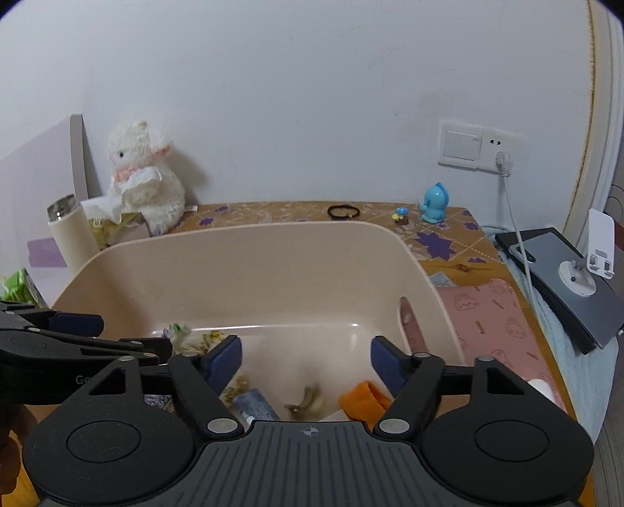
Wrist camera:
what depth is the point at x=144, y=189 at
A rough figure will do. 44cm.
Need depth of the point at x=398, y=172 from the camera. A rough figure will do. 52cm.
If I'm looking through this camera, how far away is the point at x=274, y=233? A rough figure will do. 25cm.
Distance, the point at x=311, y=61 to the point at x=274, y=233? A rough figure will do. 36cm.
